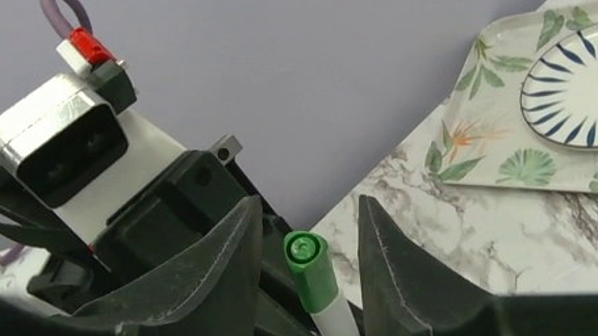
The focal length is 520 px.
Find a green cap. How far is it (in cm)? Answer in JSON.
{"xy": [305, 248], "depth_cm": 14.1}
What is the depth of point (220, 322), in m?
0.09
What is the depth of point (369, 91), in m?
0.78
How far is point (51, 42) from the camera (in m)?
0.59
